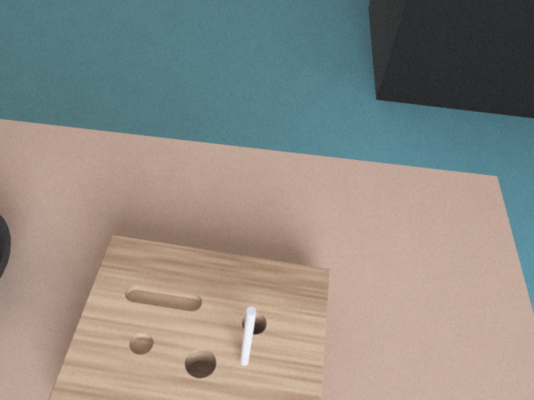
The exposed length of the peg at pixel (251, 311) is 5.4 cm.
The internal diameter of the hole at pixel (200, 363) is 1.6 cm.
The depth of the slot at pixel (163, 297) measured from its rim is 0.5 cm.
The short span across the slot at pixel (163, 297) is 1.1 cm.
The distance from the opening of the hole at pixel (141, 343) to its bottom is 0.5 cm.
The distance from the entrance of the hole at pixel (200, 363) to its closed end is 1.5 cm.
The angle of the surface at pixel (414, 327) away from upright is 90 degrees.
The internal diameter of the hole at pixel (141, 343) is 1.2 cm.
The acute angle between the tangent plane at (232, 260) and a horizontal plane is 0 degrees.
